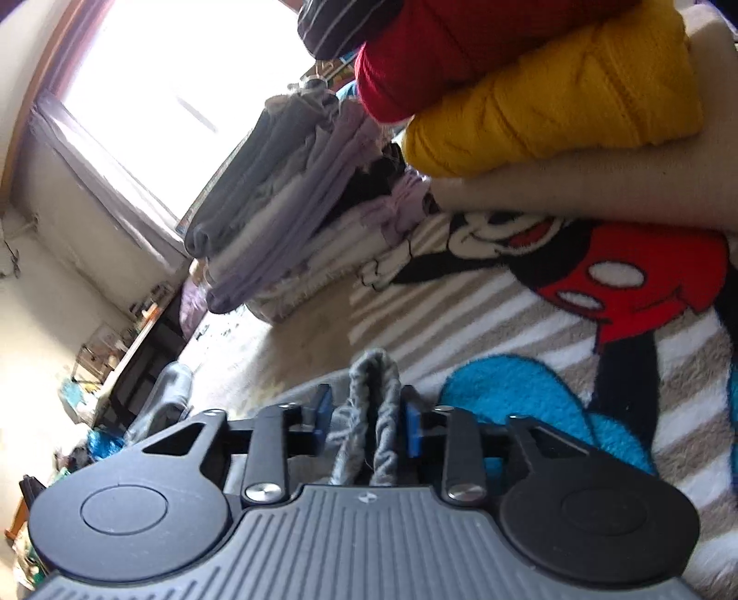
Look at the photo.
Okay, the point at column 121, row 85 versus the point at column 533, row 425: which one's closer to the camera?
Looking at the point at column 121, row 85 and the point at column 533, row 425, the camera sits closer to the point at column 533, row 425.

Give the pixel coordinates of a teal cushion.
There isn't a teal cushion in this view.

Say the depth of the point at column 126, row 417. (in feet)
The camera depth at the point at column 126, row 417 is 4.2 feet.

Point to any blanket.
column 507, row 323

